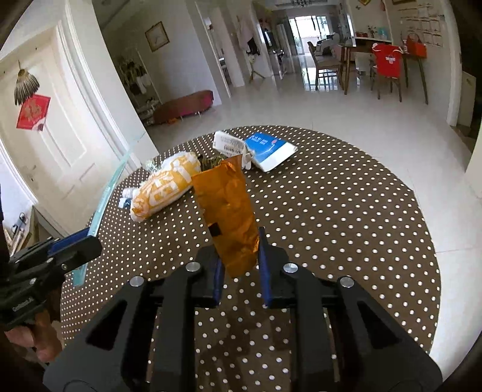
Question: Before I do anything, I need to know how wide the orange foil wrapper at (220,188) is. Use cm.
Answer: That'd be about 2.7 cm.

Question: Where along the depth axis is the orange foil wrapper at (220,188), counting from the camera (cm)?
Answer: Maybe 9.5 cm.

